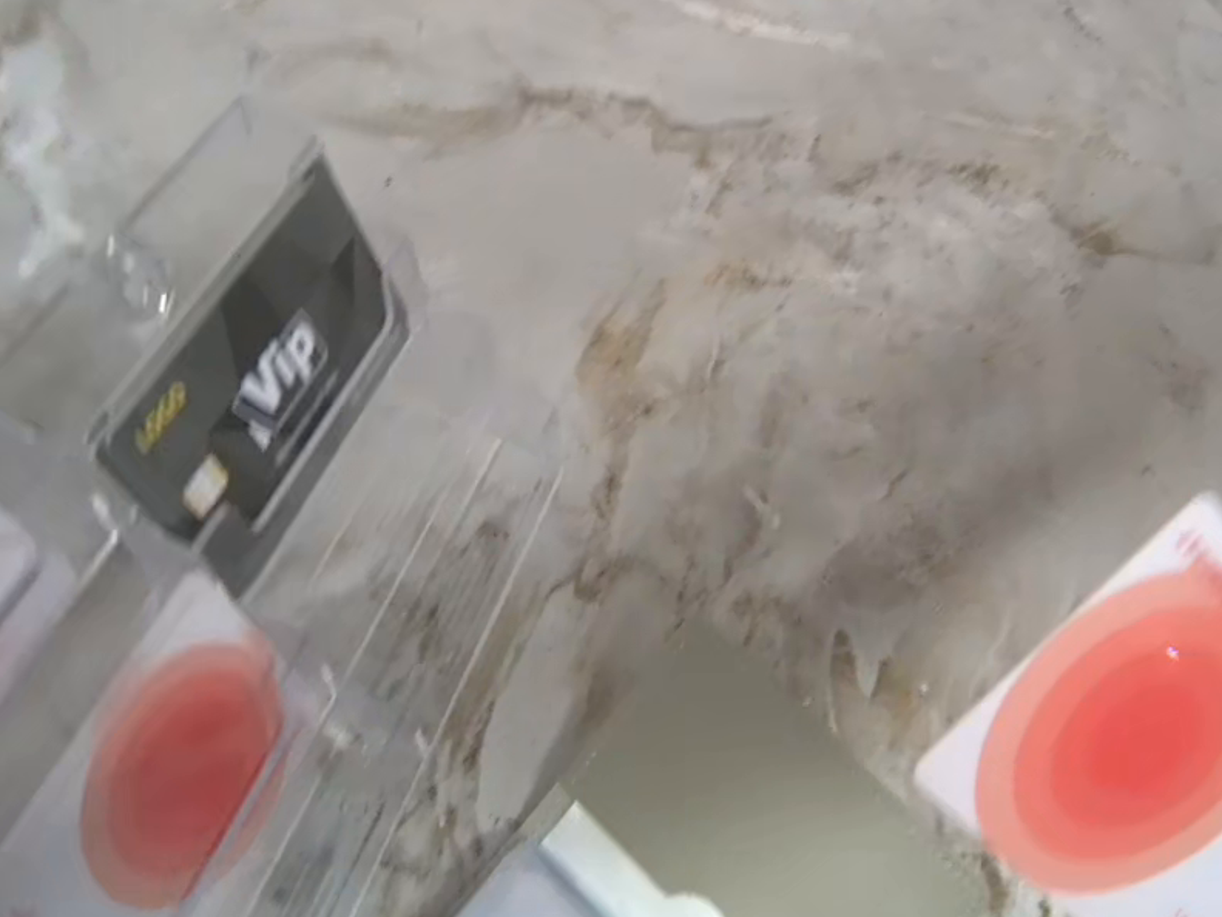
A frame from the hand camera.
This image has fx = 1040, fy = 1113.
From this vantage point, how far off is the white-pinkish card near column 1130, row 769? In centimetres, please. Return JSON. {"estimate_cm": 15.4}
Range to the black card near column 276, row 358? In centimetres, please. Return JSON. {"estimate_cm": 25.7}
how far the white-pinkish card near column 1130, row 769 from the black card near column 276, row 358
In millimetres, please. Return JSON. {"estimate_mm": 208}
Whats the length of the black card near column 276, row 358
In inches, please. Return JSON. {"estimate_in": 3.4}
